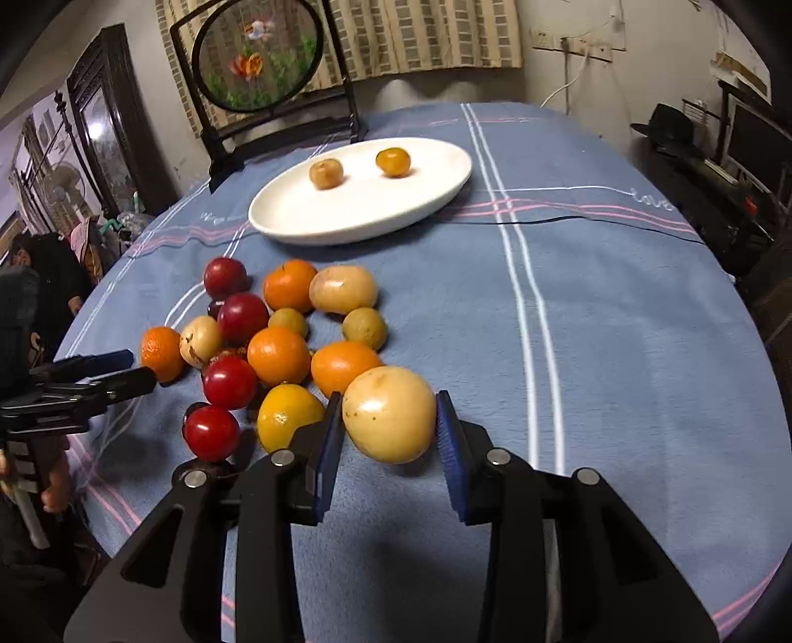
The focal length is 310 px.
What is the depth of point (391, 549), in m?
0.108
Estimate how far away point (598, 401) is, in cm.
12.8
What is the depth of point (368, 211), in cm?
29.8
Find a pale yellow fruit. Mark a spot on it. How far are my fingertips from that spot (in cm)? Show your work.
Where the fingertips would meet: pixel (395, 407), depth ≈ 12.9 cm
Pale yellow fruit: pixel (391, 413), depth ≈ 10.3 cm
Forward = object depth − fingertip depth = 10.3 − 12.9 = -2.6 cm
Right of the fingertips ≈ -0.1 cm
Down from the fingertips ≈ -0.5 cm
Total distance = √(forward² + right² + down²) = √((-2.6)² + (-0.1)² + (-0.5)²) = 2.6 cm
